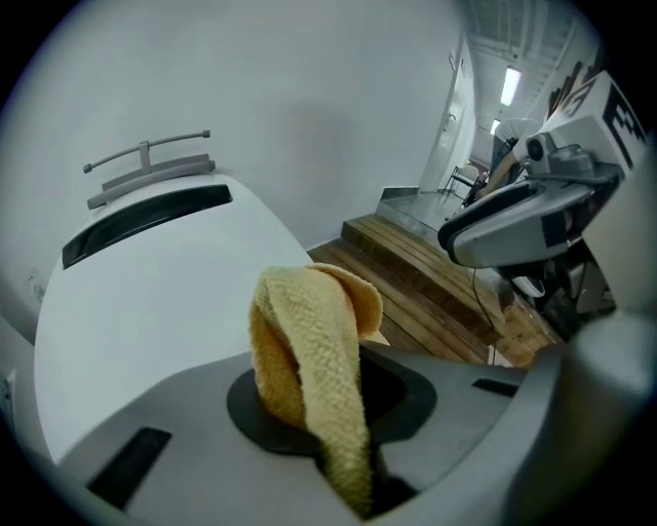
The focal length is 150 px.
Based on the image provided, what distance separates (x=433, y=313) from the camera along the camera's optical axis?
0.63 m

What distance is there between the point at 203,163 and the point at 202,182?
90 mm

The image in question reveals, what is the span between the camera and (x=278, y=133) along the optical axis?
1.280 ft

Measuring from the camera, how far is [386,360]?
0.07 meters

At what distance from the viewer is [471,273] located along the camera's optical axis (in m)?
0.74

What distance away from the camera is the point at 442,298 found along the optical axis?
632 millimetres

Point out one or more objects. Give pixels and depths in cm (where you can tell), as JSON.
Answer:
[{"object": "cloth", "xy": [307, 349], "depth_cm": 5.7}, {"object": "lid", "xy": [154, 299]}]

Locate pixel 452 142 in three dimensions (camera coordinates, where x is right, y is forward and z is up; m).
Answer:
(1.691, 1.453, 1.646)

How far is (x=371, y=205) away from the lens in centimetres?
100.5

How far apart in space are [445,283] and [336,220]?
2.133 feet

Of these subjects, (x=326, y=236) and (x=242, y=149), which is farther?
(x=326, y=236)

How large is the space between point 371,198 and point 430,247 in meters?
0.49

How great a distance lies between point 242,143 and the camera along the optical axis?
342mm

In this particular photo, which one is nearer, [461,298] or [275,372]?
[275,372]

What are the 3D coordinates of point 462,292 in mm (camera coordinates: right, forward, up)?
(655, 613, -144)

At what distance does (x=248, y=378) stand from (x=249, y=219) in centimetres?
19.1

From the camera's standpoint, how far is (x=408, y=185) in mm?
1250

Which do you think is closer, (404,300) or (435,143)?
(404,300)
